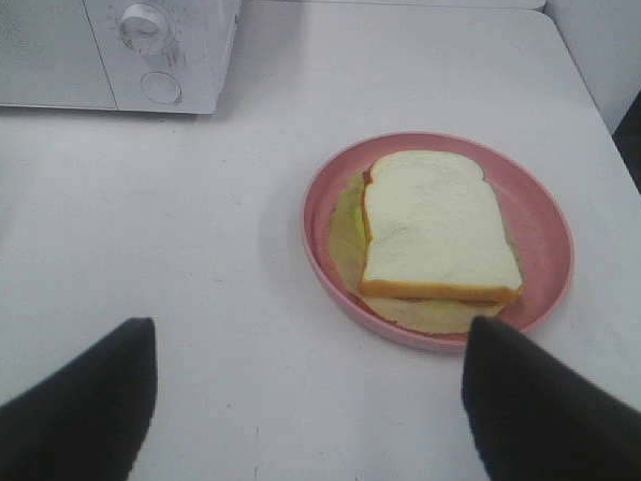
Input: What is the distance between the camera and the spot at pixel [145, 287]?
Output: 16 in.
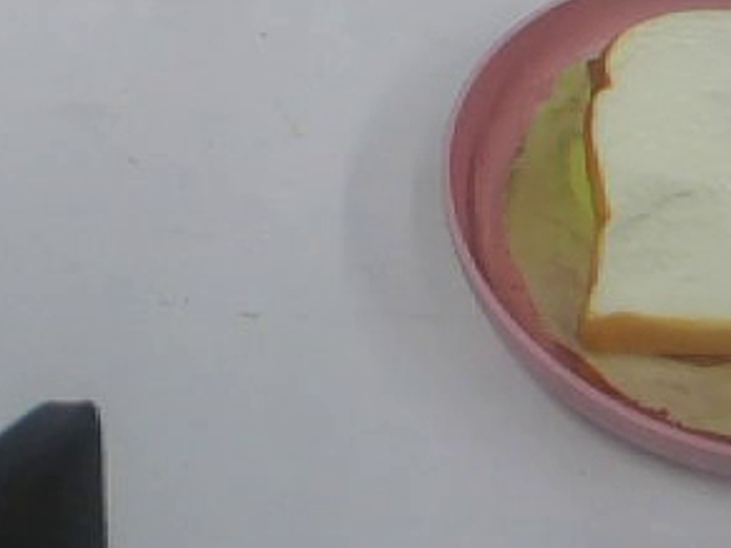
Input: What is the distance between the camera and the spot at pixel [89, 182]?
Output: 18 in.
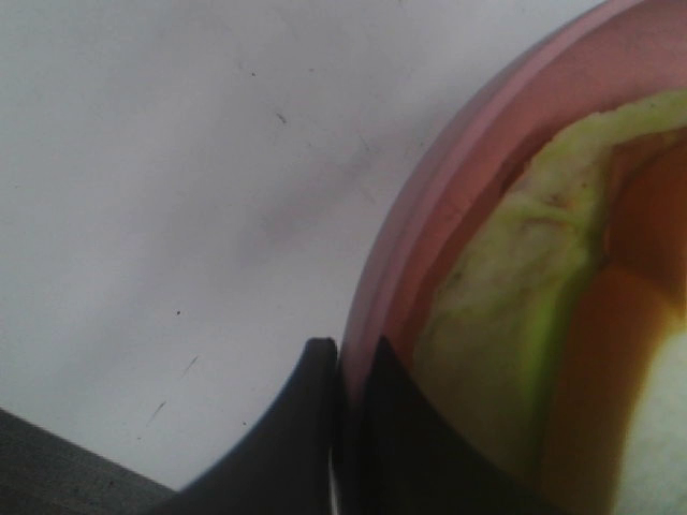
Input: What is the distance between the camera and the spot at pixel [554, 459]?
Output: 4 in.
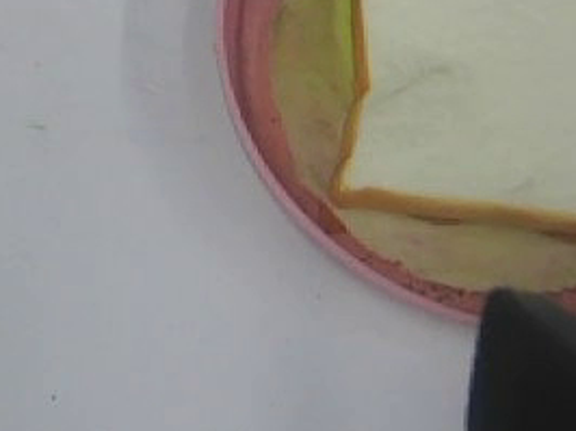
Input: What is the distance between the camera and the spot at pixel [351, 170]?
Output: 14 in.
